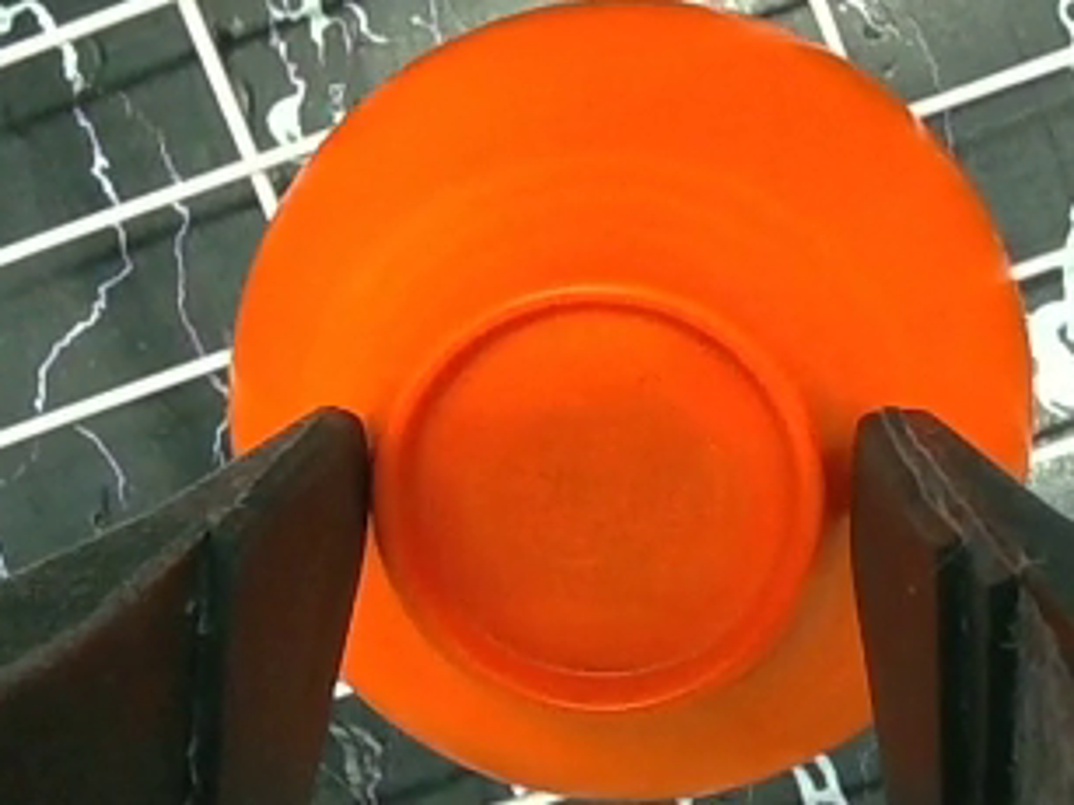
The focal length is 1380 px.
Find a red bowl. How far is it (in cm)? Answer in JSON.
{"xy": [617, 306], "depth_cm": 14.1}
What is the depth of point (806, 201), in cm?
15.8
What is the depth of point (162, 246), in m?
0.246
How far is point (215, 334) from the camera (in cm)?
24.8
